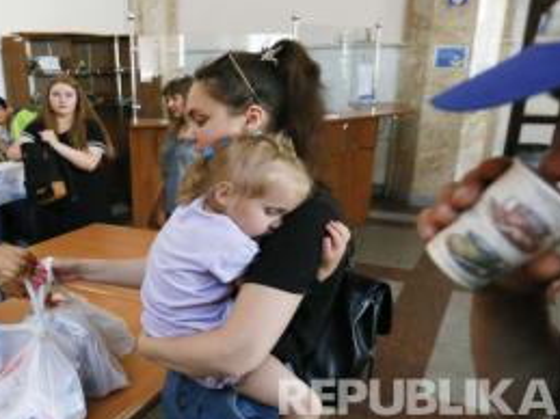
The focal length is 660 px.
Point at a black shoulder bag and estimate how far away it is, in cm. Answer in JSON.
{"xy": [351, 329], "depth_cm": 141.6}
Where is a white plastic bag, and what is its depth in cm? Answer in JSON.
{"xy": [31, 385], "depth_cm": 128.2}
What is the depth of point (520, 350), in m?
1.03
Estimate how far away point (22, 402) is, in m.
1.28
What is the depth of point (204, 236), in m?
1.25
